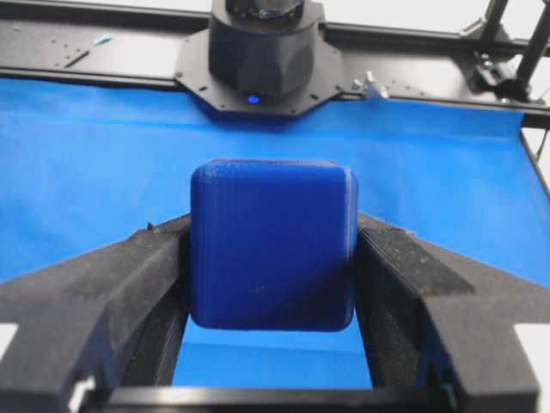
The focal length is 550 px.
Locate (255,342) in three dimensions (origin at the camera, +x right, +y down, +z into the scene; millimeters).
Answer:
(-8, 110, 434)

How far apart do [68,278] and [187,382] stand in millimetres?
326

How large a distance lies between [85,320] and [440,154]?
574mm

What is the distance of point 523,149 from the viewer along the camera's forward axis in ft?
2.065

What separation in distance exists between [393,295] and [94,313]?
60 mm

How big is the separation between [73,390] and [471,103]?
0.651m

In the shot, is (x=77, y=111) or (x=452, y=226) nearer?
(x=452, y=226)

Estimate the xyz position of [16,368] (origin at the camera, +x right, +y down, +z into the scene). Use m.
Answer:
(-0.041, 0.027, 0.089)

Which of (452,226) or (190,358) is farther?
(452,226)

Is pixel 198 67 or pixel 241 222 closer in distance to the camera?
pixel 241 222

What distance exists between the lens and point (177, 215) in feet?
1.710

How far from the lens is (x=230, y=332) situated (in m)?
0.439

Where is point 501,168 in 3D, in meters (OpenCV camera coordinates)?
(0.262, -0.038, 0.605)

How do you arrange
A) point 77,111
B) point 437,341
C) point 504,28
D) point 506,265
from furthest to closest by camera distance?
point 504,28 > point 77,111 > point 506,265 > point 437,341

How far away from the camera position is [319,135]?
617 mm

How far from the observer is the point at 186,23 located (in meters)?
0.767

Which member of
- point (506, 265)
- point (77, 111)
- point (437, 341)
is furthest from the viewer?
point (77, 111)

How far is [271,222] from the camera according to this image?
133mm

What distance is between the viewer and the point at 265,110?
23.88 inches

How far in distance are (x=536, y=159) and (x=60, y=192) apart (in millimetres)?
515

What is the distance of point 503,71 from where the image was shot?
72.5 centimetres

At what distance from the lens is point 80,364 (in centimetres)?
8.8
